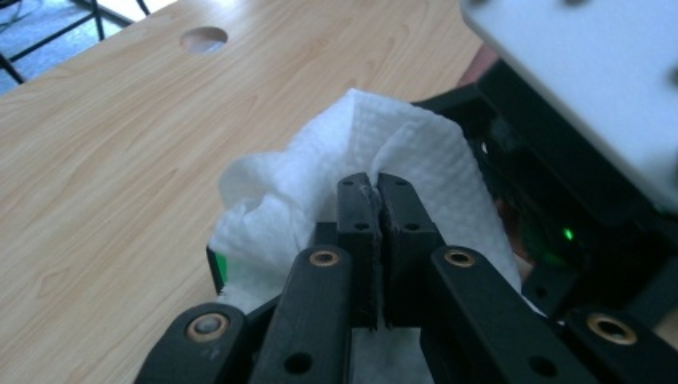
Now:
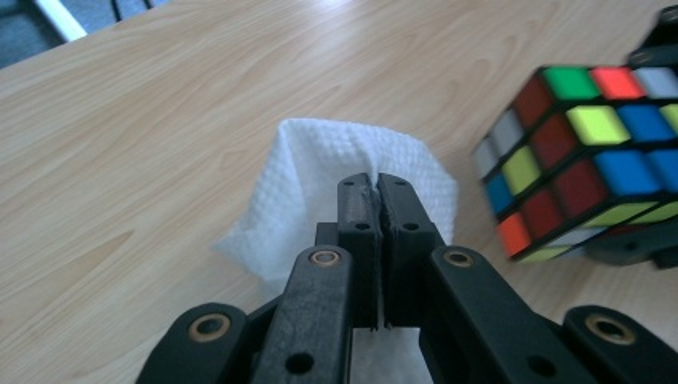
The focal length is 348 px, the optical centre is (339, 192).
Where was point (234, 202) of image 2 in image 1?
[53, 335]
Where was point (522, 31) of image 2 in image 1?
[361, 73]
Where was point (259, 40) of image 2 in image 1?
[89, 134]
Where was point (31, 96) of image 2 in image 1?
out of view
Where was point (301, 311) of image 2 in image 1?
on the gripper
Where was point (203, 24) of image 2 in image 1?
[24, 126]
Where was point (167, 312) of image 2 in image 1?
out of view
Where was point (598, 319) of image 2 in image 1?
on the gripper
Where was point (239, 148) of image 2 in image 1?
[62, 266]
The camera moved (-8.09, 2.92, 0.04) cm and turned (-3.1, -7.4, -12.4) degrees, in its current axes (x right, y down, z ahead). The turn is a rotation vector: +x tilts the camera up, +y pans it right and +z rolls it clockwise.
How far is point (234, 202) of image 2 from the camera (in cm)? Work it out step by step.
Match in image 1: (53, 335)
Lens distortion: small
Without the rotation = (53, 335) rotated by (3.1, 7.4, 12.4) degrees = (106, 249)
Parallax in x = 106 - 234 = -128 px
Pixels from centre = 106 - 339 = -233 px
Depth = (focal length × move right - pixels from centre × move ahead) / parallax = (348 × (-8.09) - (-233) × 0.04) / (-128) = (-2815.32 - (-9.32)) / (-128) = -2806 / (-128) = 21.9 cm
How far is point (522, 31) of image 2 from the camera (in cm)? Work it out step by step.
Match in image 1: (361, 73)
Lens distortion: small
Without the rotation = (361, 73) rotated by (3.1, 7.4, 12.4) degrees = (436, 62)
Parallax in x = 436 - 522 = -86 px
Pixels from centre = 436 - 339 = 97 px
Depth = (focal length × move right - pixels from centre × move ahead) / parallax = (348 × (-8.09) - 97 × 0.04) / (-86) = (-2815.32 - 3.88) / (-86) = -2819.2 / (-86) = 32.8 cm
